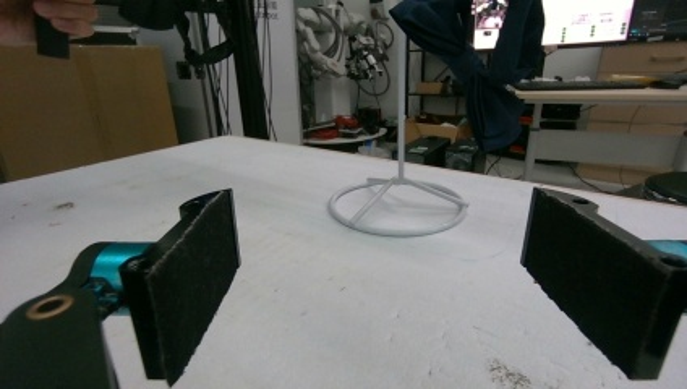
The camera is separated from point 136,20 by 11.7 inches.
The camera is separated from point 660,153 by 57.9 inches.
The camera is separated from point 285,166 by 20.2 inches.
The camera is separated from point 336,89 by 122.9 inches.
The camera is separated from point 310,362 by 7.0 inches.
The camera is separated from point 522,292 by 8.7 inches.
